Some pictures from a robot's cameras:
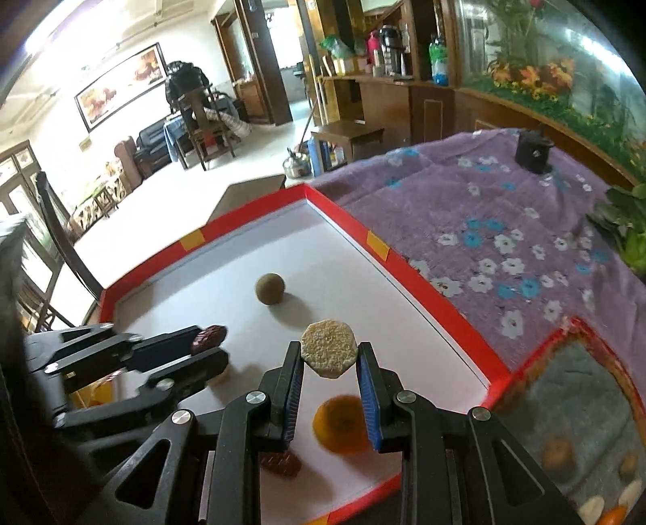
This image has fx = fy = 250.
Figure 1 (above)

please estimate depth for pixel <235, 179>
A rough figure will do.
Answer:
The range from the camera to pixel <235, 179> is 206 centimetres.
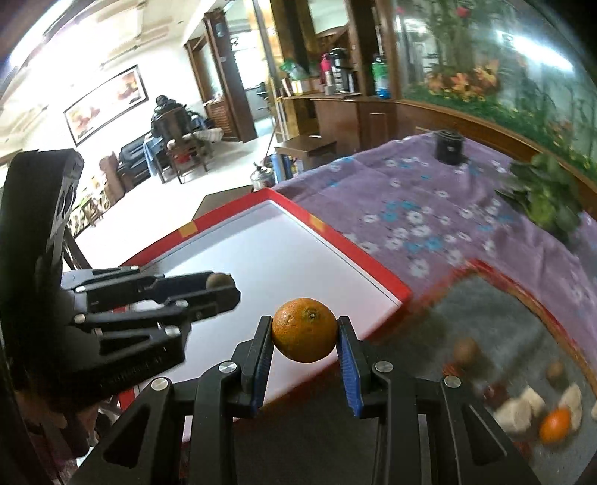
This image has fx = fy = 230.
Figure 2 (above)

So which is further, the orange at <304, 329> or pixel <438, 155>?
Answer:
Of the orange at <304, 329> and pixel <438, 155>, the camera is farther from pixel <438, 155>.
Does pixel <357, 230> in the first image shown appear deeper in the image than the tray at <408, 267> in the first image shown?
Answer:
yes
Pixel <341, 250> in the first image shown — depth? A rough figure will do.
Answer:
The distance from the camera to pixel <341, 250> in the first image shown is 21 centimetres.
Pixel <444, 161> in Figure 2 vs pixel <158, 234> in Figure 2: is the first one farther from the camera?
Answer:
no
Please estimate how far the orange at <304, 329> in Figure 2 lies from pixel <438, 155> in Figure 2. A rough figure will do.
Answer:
Pixel <438, 155> in Figure 2 lies at a distance from the orange at <304, 329> in Figure 2 of about 47 centimetres.
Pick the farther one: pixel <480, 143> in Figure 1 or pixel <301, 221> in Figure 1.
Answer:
Of pixel <480, 143> in Figure 1 and pixel <301, 221> in Figure 1, the one farther from the camera is pixel <480, 143> in Figure 1.
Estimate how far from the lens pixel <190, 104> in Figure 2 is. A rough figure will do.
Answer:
The depth of pixel <190, 104> in Figure 2 is 337 centimetres.
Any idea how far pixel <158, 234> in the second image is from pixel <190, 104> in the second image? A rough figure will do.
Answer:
The distance of pixel <158, 234> in the second image from pixel <190, 104> in the second image is about 342 centimetres.
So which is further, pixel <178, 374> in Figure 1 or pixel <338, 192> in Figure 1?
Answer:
Of pixel <178, 374> in Figure 1 and pixel <338, 192> in Figure 1, the one farther from the camera is pixel <338, 192> in Figure 1.
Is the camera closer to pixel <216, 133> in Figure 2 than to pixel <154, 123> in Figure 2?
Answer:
no
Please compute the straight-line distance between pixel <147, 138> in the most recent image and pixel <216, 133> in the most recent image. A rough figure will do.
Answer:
As the crow flies, pixel <147, 138> in the most recent image to pixel <216, 133> in the most recent image is 109 centimetres.
